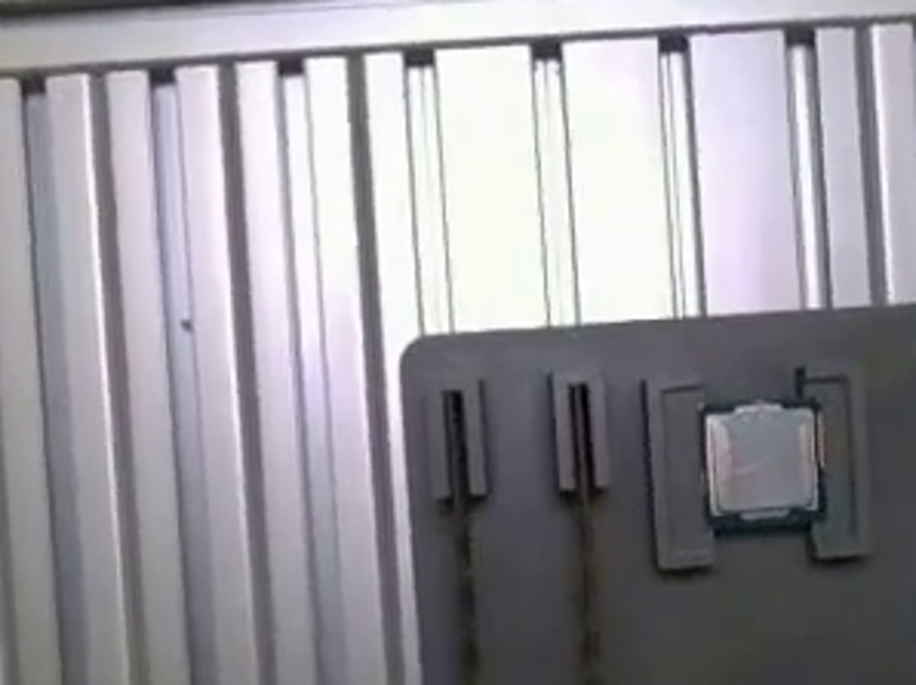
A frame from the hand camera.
- To slide the square silver processor chip at pixel [760, 446] toward the centre of the photo, which side of it should you push on, left or right?
- right
- Should the operator aim the camera further right or left to push the square silver processor chip at pixel [760, 446] out of the frame sooner?
- left
